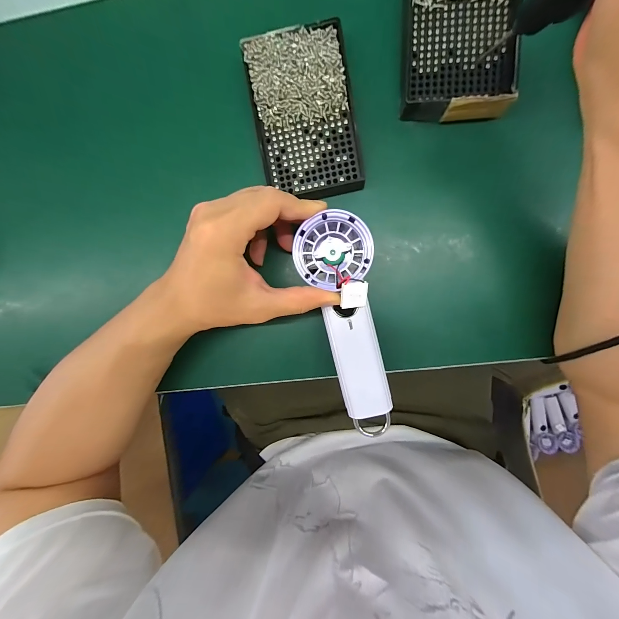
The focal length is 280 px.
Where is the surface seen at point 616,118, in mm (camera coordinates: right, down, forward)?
(166, -103, 152)

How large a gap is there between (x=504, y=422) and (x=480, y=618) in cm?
51.6

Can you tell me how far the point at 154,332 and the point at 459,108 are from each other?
1.010 ft

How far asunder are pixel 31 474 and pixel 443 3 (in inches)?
21.55

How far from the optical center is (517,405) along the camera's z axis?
58.1 centimetres

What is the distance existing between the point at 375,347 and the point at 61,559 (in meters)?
0.290

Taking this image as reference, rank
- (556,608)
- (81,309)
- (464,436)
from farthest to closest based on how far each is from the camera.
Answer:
(81,309)
(464,436)
(556,608)

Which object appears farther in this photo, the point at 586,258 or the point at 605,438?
the point at 605,438

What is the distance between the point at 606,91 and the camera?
0.149 m

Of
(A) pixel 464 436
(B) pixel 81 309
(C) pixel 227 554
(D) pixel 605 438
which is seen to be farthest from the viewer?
(B) pixel 81 309

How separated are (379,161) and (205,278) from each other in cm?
21.9

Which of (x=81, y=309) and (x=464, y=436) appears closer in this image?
(x=464, y=436)

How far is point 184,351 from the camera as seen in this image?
28.0cm

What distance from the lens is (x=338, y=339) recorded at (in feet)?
0.794

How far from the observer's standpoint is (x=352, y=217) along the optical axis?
0.709 ft

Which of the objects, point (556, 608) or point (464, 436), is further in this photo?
point (464, 436)

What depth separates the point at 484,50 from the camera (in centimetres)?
23.4

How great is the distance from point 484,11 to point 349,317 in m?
0.276

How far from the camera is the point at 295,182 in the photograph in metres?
0.258

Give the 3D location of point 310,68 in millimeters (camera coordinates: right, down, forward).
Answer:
(1, -206, 240)

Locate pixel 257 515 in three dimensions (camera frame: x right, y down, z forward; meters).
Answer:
(-0.056, 0.222, 0.302)

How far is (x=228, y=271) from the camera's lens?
18.8cm

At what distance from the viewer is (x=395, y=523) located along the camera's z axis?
27.0cm
